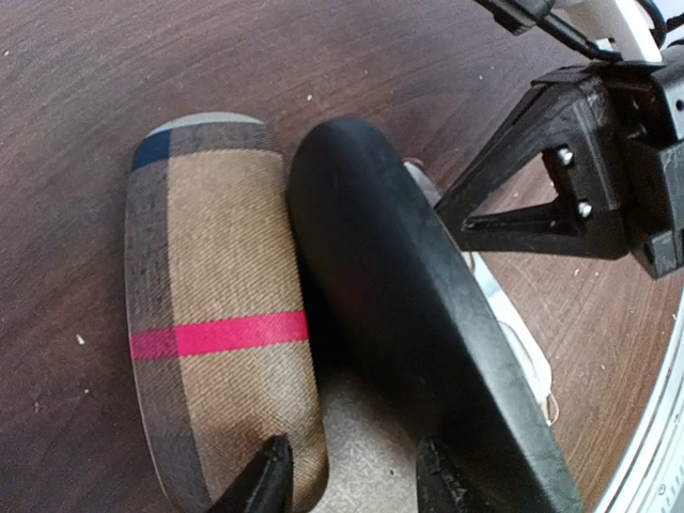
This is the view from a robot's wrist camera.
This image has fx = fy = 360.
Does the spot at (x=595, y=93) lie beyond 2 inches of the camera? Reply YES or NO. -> YES
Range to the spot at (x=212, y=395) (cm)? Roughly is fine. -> 9 centimeters
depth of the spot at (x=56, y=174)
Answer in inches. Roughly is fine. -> 5 inches
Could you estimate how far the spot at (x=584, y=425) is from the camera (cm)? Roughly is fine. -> 18 centimeters
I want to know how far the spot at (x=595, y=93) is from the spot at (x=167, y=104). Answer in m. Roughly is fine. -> 0.19 meters
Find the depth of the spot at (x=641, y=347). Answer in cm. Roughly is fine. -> 21 centimeters
